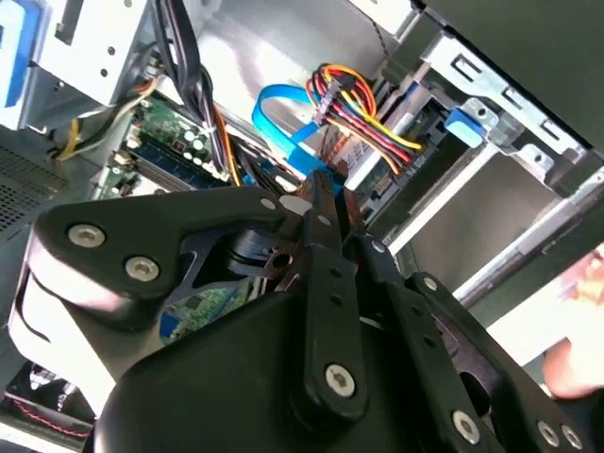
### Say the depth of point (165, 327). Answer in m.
0.423 m.

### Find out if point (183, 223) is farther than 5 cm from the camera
Yes.

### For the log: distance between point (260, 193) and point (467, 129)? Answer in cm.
9.6 cm.

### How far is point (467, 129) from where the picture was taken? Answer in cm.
15.7 cm.

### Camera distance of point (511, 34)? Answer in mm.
129 mm.

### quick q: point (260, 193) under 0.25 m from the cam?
Yes.

